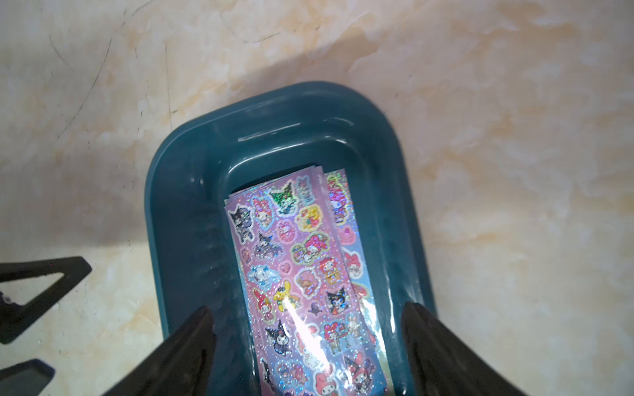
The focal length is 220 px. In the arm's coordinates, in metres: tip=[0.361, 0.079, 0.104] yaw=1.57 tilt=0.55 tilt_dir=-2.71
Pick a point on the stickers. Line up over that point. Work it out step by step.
Stickers: pixel (302, 267)
Where the gripper would land: (335, 263)
Error right in the image ≈ -0.026 m
Error up in the image ≈ -0.004 m
Image right, in the arm's axes = (cos(yaw), sin(yaw)) = (cos(1.57), sin(1.57)) = (0.001, 1.000)
Image up, in the arm's axes = (-sin(yaw), cos(yaw)) = (-1.000, 0.001)
Move = error right × image right + error up × image up = -0.026 × (0.001, 1.000) + (-0.004) × (-1.000, 0.001) = (0.004, -0.026) m
Goal = tip + move = (0.361, 0.079) + (0.004, -0.026) = (0.365, 0.053) m
Distance to move = √(0.004² + (-0.026)²) = 0.026 m
Lined up before the move (within 0.02 m)? 0.026 ≥ 0.02, so no
